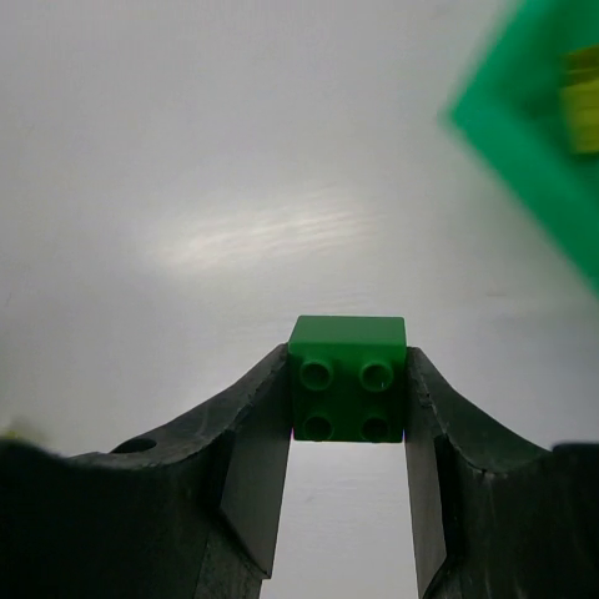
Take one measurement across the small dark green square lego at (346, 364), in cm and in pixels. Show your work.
Actual size ≈ 3.5 cm
Opposite edges: (345, 440), (348, 317)
Size in pixels = √((348 - 345)² + (440 - 317)²) = 123 px
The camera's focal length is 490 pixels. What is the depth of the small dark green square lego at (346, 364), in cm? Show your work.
Depth = focal length · actual size / size in pixels = 490 · 3.5 / 123 = 13.9 cm
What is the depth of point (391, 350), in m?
0.129
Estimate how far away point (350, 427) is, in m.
0.137
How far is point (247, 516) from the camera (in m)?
0.088
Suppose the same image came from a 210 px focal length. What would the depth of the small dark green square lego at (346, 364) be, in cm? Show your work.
Depth = focal length · actual size / size in pixels = 210 · 3.5 / 123 = 6.0 cm
